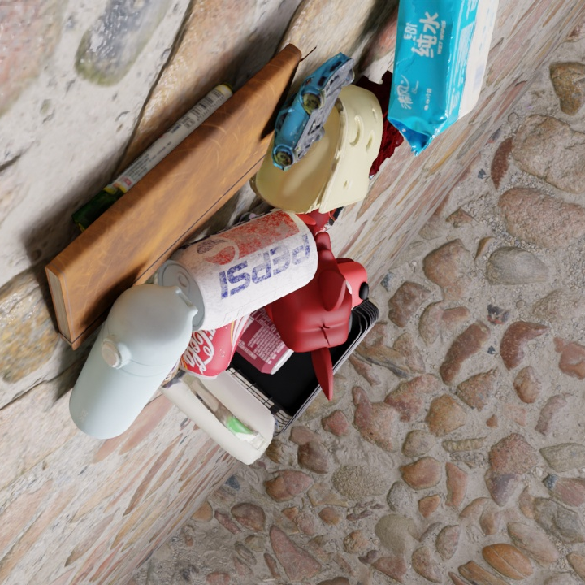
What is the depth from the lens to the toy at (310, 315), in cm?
80.2
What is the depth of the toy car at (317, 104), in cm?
56.0
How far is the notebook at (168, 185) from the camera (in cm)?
56.3
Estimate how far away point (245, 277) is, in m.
0.63
